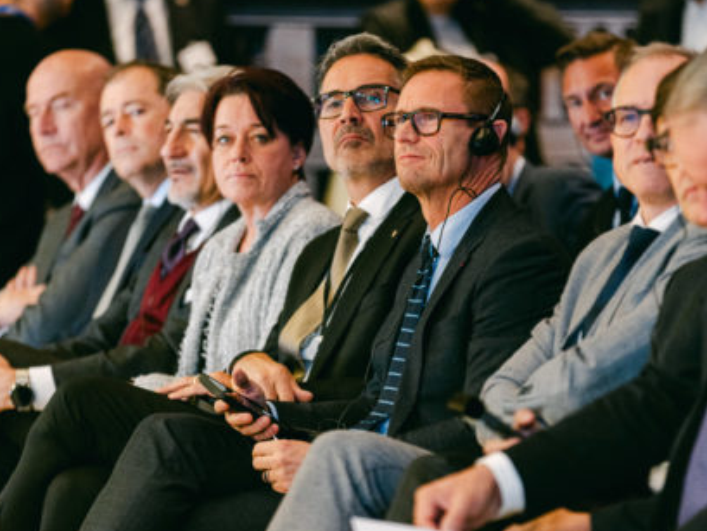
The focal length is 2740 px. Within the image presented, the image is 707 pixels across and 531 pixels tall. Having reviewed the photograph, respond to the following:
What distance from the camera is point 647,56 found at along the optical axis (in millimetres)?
5853

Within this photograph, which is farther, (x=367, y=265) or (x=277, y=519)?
(x=367, y=265)

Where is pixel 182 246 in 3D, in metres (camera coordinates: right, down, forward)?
(-0.51, -0.06, 8.14)

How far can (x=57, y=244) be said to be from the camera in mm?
9486

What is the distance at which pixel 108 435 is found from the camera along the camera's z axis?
6358 millimetres

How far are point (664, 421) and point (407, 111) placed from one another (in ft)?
6.21

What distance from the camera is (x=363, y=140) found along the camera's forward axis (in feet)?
22.6

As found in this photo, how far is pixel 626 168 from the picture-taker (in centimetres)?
545

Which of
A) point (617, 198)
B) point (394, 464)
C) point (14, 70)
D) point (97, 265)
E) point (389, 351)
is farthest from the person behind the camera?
point (14, 70)

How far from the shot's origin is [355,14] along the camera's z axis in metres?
14.1

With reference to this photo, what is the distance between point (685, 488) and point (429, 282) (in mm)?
1800

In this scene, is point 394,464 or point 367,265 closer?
point 394,464

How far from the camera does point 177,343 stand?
7.58 meters

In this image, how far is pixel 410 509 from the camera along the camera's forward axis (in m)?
4.42

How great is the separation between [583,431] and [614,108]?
5.06 feet

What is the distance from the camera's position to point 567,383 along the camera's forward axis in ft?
15.5

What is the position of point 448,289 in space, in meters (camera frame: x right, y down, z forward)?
(0.20, 0.05, 5.63)

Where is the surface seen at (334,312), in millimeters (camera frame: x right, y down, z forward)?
(-44, 109, 6375)

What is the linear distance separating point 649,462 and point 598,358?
0.42 m

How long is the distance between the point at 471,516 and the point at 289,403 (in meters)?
1.90

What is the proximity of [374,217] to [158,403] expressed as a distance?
2.38 ft

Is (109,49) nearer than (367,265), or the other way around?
(367,265)

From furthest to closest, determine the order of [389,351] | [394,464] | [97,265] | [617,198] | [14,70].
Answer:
[14,70]
[97,265]
[617,198]
[389,351]
[394,464]
